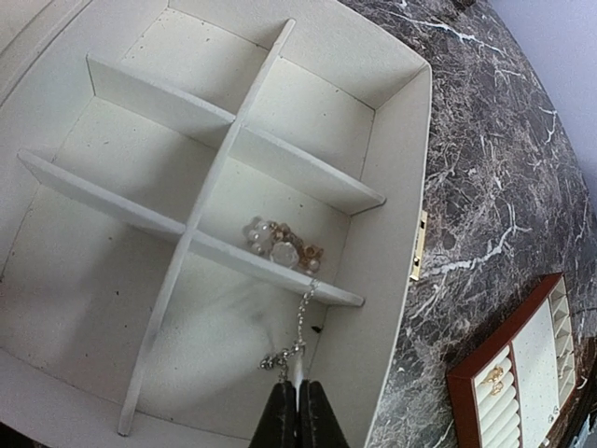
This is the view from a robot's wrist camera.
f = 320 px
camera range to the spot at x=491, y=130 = 29.0 centimeters
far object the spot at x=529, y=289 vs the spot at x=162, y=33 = the spot at x=529, y=289
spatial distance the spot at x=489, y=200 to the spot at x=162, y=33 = 29.5 centimeters
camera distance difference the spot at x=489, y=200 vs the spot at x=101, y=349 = 13.7 centimeters
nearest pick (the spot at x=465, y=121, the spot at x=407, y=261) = the spot at x=407, y=261
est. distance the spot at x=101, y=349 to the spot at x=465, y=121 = 33.5 centimeters
